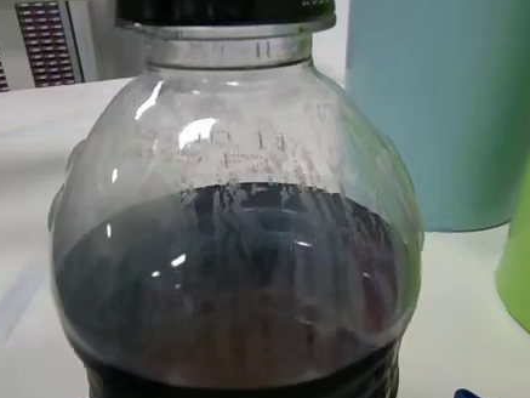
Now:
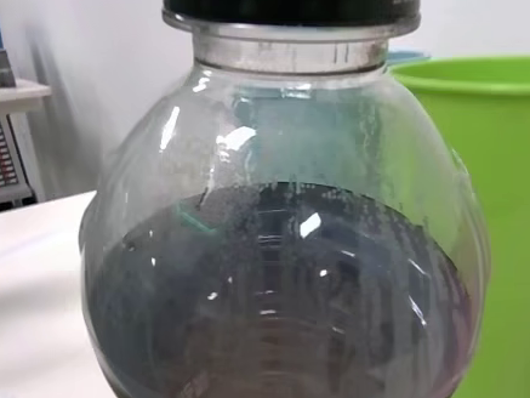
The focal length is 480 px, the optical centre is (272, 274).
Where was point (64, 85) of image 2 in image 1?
out of view
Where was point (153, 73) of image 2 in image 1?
out of view
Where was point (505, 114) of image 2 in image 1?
out of view
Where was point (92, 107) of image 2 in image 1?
out of view
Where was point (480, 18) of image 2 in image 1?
out of view
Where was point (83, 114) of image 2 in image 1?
hidden
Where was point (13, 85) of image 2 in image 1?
out of view
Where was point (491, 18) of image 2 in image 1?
out of view
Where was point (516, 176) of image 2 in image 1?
out of view
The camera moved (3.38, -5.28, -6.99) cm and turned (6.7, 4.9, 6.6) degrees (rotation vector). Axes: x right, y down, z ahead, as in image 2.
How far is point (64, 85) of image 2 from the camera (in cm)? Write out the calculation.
Same point in image 1: out of view, so can't triangulate
Depth ≈ 162.0 cm
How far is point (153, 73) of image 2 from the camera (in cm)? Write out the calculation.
Same point in image 1: out of view, so can't triangulate
Depth ≈ 106.4 cm
